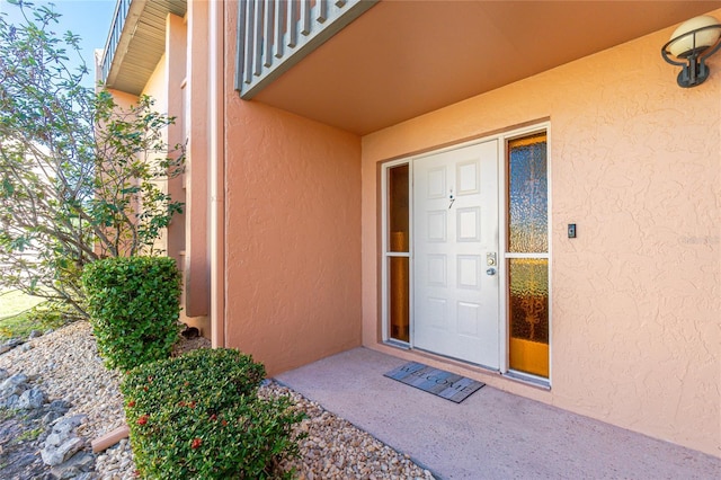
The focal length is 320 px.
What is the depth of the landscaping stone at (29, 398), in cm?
290.6
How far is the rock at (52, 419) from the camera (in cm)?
268.8
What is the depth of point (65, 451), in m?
2.201
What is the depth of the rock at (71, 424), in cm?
250.0
